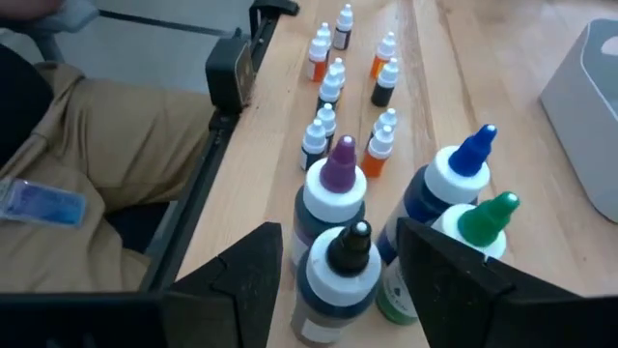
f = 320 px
Prompt: Which way and how far, horizontally and vertically, to line the fingers up with the dark food coloring bottle at (338,276)?
Response: 0.1 cm to the left and 1.4 cm down

Prompt: For alignment with the white-capped dropper bottle at (314,139), what lateral step should the arm take?
Response: 0.8 cm to the left

